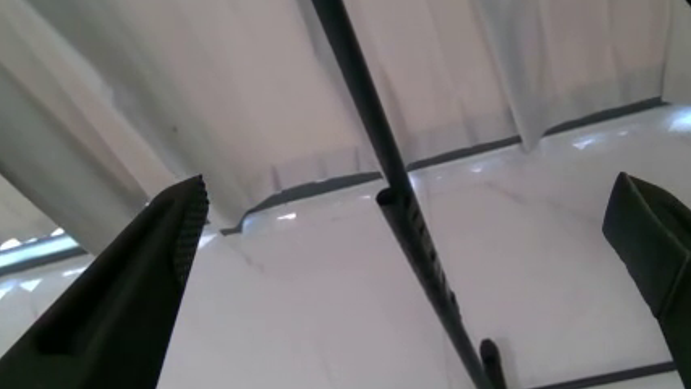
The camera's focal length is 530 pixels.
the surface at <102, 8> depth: 3.9 ft.
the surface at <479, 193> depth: 4.7 ft.
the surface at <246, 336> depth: 4.6 ft.
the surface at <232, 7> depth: 4.0 ft.
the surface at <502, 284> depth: 4.0 ft.
